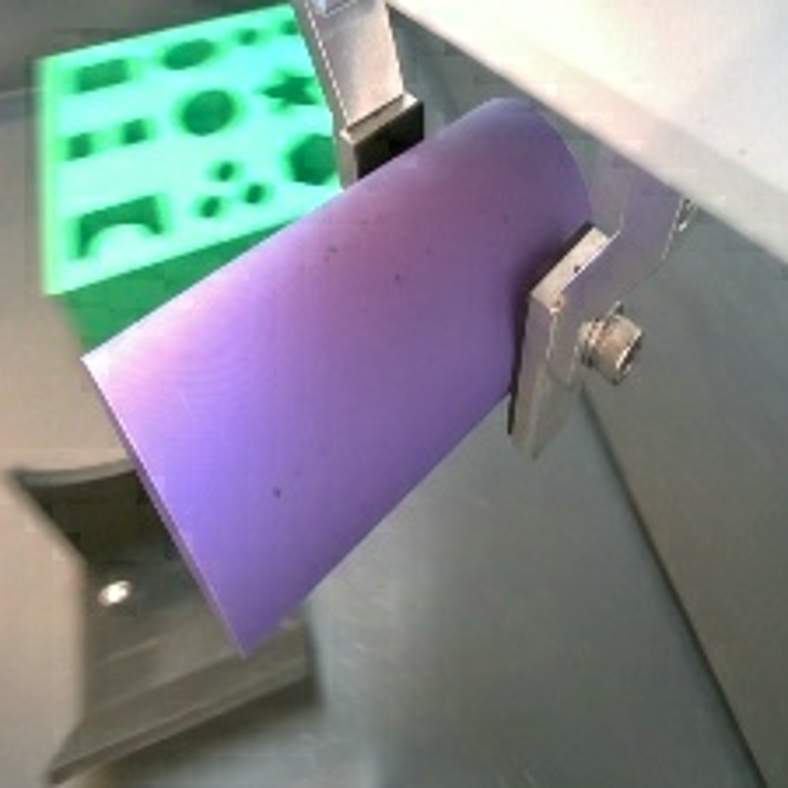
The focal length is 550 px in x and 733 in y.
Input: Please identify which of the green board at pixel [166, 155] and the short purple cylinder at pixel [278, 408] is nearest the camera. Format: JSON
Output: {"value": "short purple cylinder"}
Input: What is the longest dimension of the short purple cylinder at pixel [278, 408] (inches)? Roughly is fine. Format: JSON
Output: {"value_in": 4}
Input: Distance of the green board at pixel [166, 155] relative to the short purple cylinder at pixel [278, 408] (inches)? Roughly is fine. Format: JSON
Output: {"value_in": 15}
